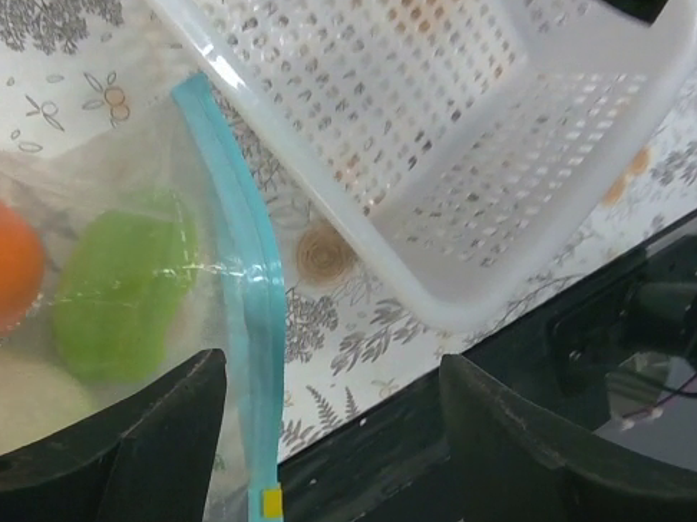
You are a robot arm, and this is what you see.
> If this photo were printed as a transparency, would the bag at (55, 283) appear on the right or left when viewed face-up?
left
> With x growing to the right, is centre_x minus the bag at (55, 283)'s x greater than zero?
yes
